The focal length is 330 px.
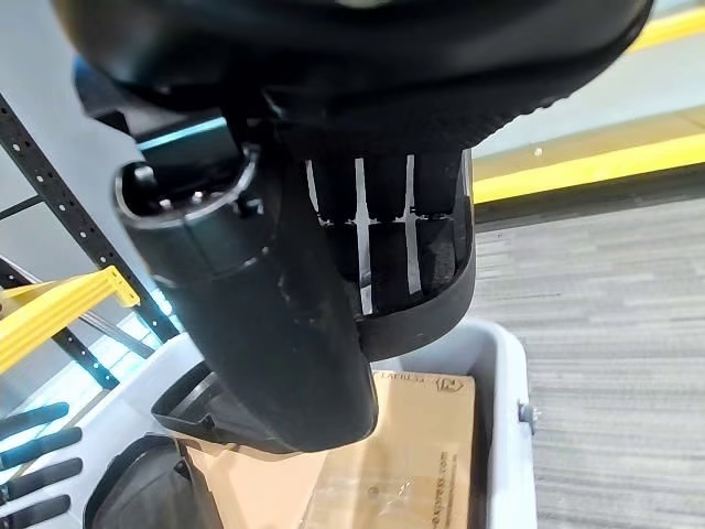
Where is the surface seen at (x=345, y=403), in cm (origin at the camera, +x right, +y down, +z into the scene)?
(-0.1, 3.1, 8.0)

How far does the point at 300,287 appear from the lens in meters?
0.06

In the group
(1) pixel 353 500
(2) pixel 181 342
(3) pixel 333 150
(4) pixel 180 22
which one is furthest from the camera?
(2) pixel 181 342

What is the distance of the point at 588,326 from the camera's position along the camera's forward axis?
2.209 feet

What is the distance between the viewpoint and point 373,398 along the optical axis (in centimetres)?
9.1

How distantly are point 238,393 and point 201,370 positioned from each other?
0.41m

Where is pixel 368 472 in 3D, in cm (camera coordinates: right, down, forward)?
(1.6, 17.3, 29.2)

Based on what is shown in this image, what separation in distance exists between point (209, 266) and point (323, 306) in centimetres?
2.2

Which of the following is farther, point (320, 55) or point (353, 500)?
point (353, 500)

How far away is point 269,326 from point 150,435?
18.12 inches

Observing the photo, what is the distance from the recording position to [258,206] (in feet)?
0.17

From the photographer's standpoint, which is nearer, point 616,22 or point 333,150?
point 616,22

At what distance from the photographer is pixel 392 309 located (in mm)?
89

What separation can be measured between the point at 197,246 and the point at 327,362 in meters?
0.04

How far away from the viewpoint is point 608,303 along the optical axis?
70.5 cm

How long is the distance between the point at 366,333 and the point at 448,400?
273 millimetres

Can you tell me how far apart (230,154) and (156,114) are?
0.48 inches

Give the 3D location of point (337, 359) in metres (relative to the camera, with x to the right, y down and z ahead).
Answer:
(-0.003, 0.018, 0.072)

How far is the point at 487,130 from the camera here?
0.204ft

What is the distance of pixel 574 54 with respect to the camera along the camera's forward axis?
45mm

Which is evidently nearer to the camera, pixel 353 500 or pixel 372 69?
pixel 372 69

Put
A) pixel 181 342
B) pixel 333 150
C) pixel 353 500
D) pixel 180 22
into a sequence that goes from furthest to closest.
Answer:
pixel 181 342
pixel 353 500
pixel 333 150
pixel 180 22

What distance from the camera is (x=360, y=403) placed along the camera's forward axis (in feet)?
0.28
